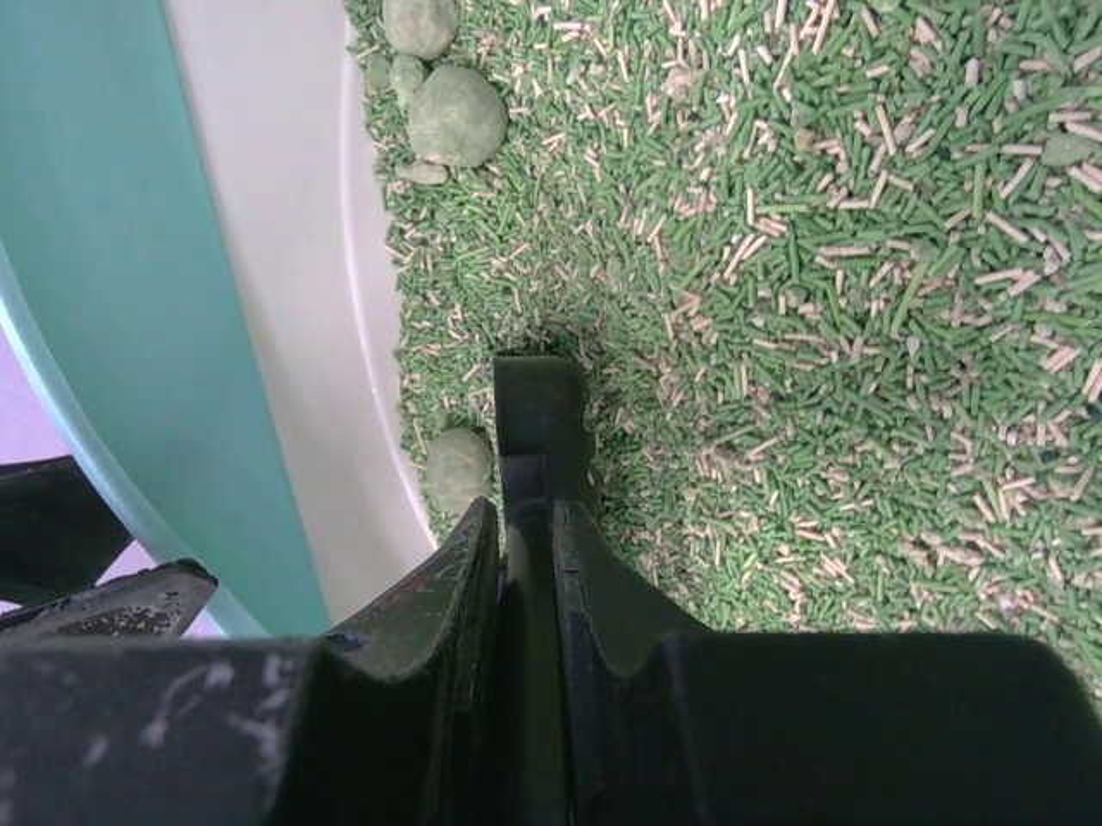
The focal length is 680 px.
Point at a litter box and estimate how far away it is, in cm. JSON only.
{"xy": [200, 302], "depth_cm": 21.6}
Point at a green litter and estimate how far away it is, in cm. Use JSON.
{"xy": [798, 233], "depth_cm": 15.2}
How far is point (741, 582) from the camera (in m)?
0.212
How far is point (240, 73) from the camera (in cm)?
22.4
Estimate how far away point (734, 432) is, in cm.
18.8
